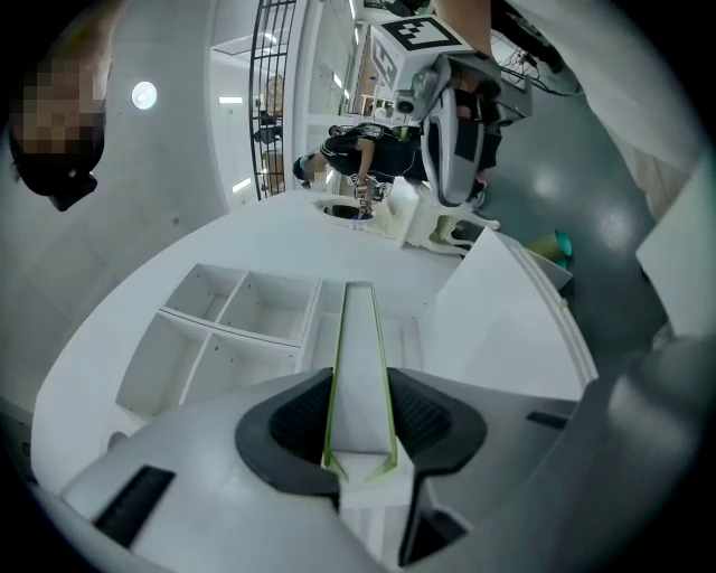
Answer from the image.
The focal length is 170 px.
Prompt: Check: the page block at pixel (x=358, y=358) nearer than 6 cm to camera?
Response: nope

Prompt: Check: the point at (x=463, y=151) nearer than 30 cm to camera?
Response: yep

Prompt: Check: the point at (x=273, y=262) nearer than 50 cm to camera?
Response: nope

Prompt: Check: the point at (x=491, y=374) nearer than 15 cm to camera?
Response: nope

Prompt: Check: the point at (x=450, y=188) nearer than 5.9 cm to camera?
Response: nope

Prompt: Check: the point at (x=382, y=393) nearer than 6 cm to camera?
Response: nope

